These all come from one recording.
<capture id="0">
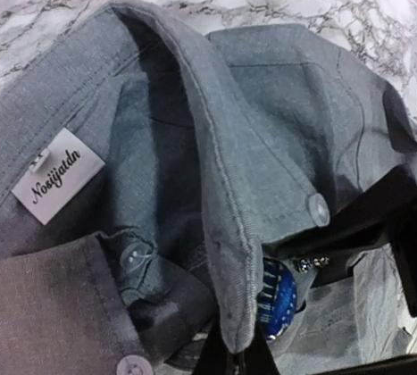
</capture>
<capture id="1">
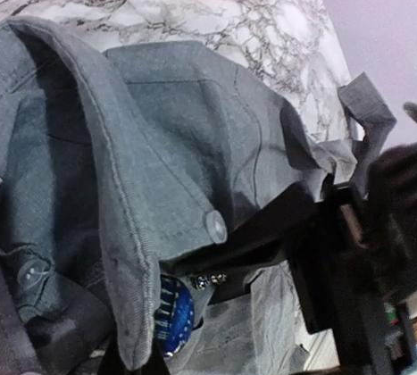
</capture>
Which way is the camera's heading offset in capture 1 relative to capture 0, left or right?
right

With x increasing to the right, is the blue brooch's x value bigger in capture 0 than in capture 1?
yes

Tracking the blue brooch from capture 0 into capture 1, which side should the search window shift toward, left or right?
left

